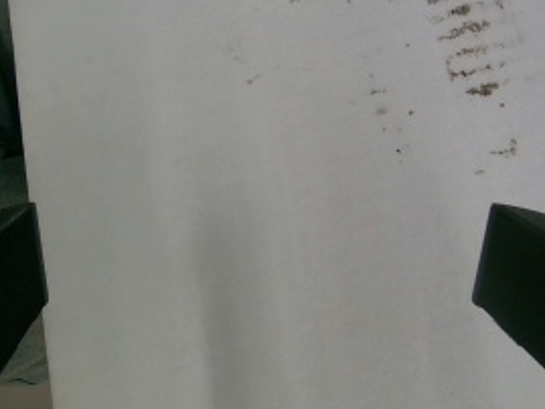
how far away is the spot at (298, 43) from the spot at (122, 45)
In centimeters, please.
=> Straight line: 9.3 cm.
Work out how far the spot at (541, 231) is from the camera's viewpoint. In centimeters, please.
=> The spot at (541, 231) sits about 8.6 cm away.
What's the distance between the spot at (347, 213) and the spot at (436, 69)? In centimeters, please.
=> Close to 9.0 cm.
Tell me the distance from the camera to the spot at (347, 213). In centimeters, please.
=> 22.2 cm, roughly.
If I'm looking through this camera, how far away is the spot at (436, 69)? In centimeters, please.
=> I'd say 23.8 cm.
Distance from camera to the spot at (284, 96) minus distance to the spot at (31, 231): what is it? In centimeters, please.
=> 14.4 cm farther.
Camera distance of the spot at (298, 43)? In centimeters, please.
=> It's 23.3 cm away.
